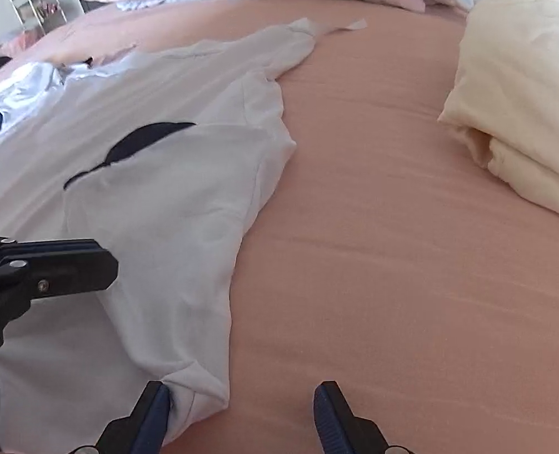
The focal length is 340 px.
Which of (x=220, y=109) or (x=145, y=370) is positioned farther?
(x=220, y=109)

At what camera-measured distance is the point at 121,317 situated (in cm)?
11.8

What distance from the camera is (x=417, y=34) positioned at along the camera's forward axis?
1.268 ft

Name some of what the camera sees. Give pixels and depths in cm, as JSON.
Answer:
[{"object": "pink bed", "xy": [412, 303], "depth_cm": 12.3}]

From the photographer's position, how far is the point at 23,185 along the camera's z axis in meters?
0.211

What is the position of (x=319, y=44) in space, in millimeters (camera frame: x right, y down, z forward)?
(48, -206, 341)

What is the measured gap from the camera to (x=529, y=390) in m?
0.093

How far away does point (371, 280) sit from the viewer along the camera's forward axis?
131mm

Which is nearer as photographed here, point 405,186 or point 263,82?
point 405,186

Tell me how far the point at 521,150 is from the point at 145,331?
0.227 metres

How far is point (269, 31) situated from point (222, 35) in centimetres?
8.0

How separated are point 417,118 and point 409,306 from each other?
153mm

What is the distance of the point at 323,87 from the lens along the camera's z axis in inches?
10.11

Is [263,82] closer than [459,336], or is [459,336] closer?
[459,336]

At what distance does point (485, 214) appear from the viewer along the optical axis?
0.153 metres

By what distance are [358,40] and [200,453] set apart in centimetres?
40.9

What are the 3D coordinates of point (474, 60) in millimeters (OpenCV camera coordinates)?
(132, -120, 186)

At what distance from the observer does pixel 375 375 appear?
0.105 m
